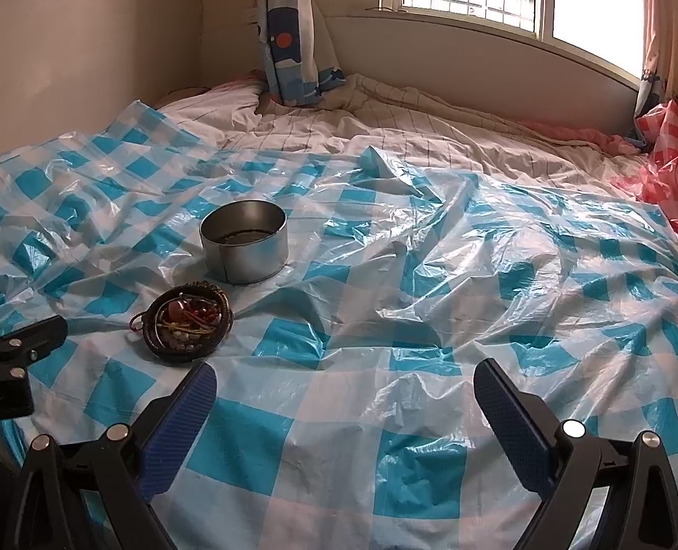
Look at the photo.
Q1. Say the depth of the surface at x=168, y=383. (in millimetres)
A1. Around 199 mm

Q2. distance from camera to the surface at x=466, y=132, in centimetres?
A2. Around 83.6 cm

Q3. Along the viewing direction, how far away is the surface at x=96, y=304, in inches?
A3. Around 10.7 in

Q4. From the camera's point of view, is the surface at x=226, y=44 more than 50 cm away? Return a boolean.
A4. True

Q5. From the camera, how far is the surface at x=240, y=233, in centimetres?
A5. Around 37.9 cm

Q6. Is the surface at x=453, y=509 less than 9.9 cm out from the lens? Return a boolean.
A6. False

